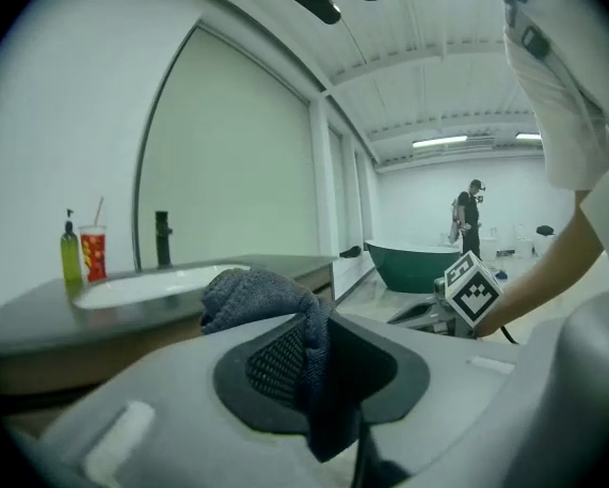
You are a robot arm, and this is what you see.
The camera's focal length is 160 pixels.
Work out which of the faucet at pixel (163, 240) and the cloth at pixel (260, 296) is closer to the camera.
The cloth
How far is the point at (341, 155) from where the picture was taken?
2.52 m
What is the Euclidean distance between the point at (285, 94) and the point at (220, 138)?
1.09 m
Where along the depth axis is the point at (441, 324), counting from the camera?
0.22 m
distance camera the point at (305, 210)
1.56 m
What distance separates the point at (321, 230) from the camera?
1.70 m
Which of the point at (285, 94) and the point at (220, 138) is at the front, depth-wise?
The point at (220, 138)
